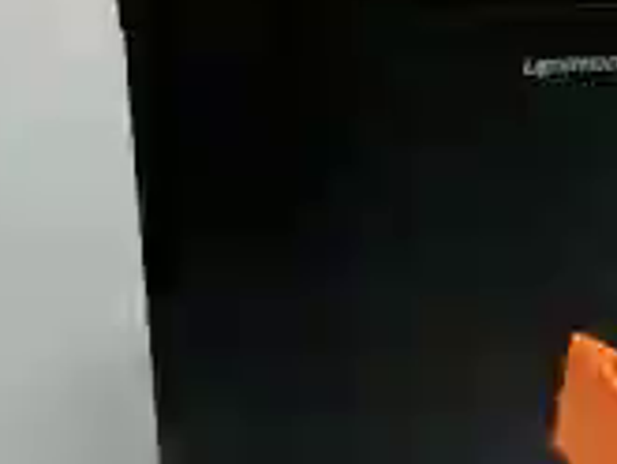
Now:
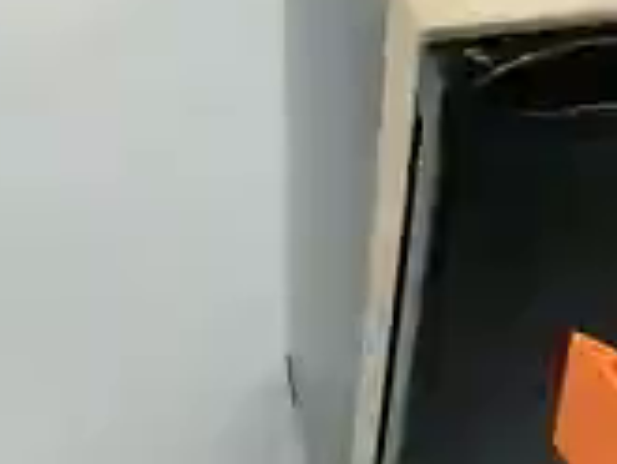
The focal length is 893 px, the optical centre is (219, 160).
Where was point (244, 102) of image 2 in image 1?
hidden
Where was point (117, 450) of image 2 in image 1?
out of view
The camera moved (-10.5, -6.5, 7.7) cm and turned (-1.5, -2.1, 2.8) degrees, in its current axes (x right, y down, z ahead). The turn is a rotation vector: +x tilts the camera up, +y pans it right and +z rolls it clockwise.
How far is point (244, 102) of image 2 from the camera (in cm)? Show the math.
Same point in image 1: hidden, so can't triangulate
Depth ≈ 152.8 cm
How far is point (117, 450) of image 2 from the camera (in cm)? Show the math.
Same point in image 1: out of view, so can't triangulate
Depth ≈ 104.9 cm
